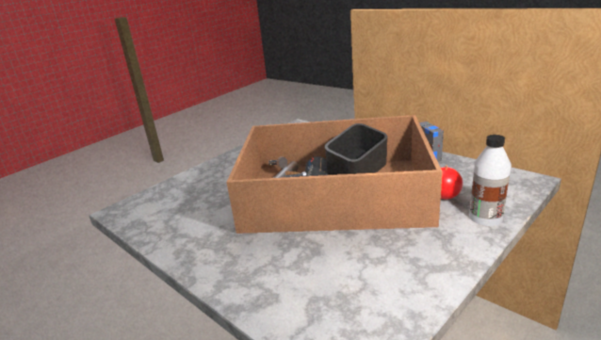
The 3D distance between the bin at <354, 149> and the bottle at <490, 183> comes to 0.32 m.
In this image, the depth of the bottle at <490, 183> is roughly 0.79 m.
The bin at <354, 149> lies at roughly 1.02 m from the camera.
The z-distance from the camera to the spot at pixel <124, 287> is 1.87 m.
The spot at pixel <417, 104> has a depth from the camera of 1.51 m.
The spot at pixel <499, 296> has a depth from the camera of 1.59 m.
The photo places the spot at pixel <315, 137> at a depth of 1.09 m.
